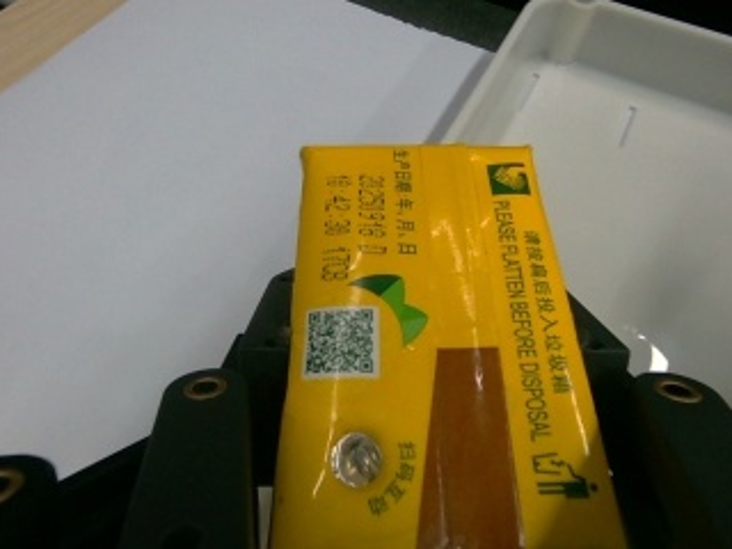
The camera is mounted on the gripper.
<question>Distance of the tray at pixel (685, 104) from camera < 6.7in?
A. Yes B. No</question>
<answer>B. No</answer>
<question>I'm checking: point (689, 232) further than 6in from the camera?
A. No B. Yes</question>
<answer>B. Yes</answer>
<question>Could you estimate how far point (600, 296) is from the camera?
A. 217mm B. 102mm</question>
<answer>A. 217mm</answer>
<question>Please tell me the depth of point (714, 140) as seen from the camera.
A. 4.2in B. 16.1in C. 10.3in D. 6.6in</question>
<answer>C. 10.3in</answer>
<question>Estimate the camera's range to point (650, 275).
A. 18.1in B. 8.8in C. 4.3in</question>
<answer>B. 8.8in</answer>
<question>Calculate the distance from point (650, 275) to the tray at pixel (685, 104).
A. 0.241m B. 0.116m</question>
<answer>B. 0.116m</answer>
